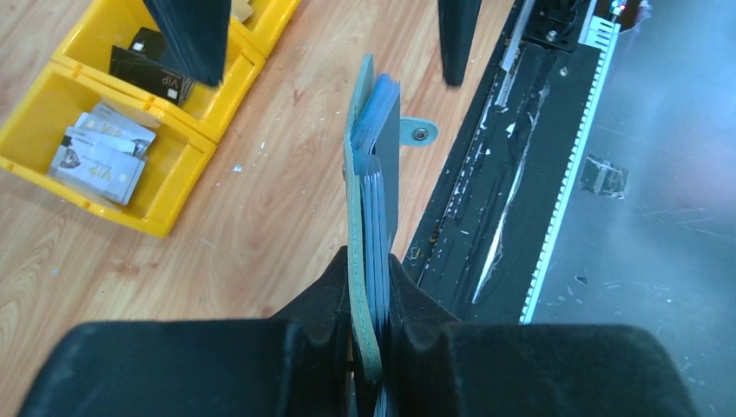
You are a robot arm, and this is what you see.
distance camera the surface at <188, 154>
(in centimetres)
40.5 centimetres, roughly.
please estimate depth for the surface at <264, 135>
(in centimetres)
It's about 45.6 centimetres away.
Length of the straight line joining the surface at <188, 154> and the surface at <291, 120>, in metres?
My estimate is 0.125 metres.
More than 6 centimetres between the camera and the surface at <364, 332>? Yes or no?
Yes.
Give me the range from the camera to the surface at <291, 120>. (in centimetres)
Roughly 46.1 centimetres from the viewpoint.
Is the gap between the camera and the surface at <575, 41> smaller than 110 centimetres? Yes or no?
Yes.
